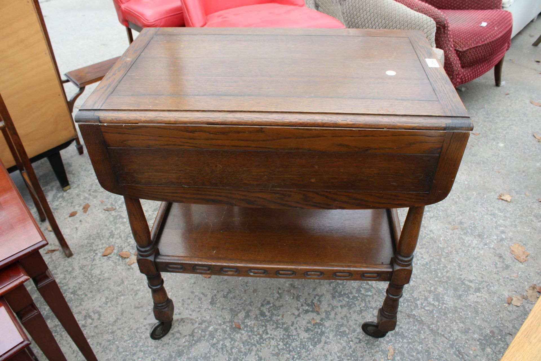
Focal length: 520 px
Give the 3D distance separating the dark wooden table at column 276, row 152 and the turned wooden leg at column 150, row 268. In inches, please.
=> About 15.8 inches apart.
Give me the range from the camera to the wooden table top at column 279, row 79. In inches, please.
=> Somewhere near 40.5 inches.
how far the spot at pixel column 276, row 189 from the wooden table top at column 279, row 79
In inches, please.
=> 8.7 inches
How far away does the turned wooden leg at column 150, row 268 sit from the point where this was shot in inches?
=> Roughly 43.9 inches from the viewpoint.
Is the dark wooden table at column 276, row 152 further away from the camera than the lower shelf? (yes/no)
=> no
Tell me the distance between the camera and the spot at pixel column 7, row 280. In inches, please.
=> Approximately 33.8 inches.
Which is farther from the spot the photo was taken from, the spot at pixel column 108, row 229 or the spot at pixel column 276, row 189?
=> The spot at pixel column 108, row 229 sits farther back.
